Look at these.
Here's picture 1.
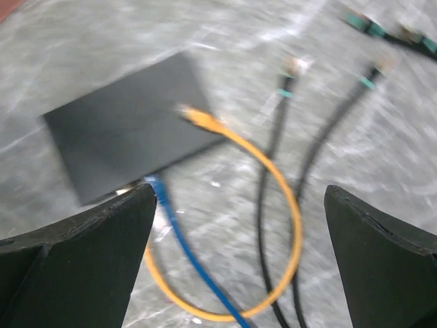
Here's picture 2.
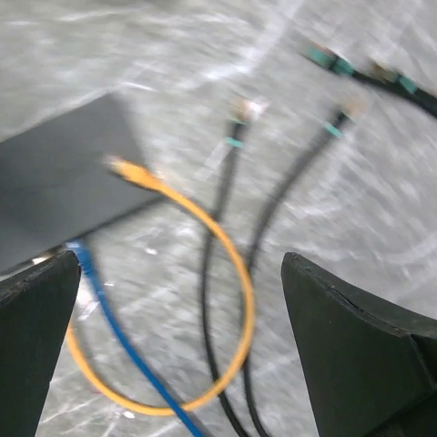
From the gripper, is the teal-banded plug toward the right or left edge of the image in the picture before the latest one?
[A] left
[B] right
B
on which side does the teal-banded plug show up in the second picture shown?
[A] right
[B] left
A
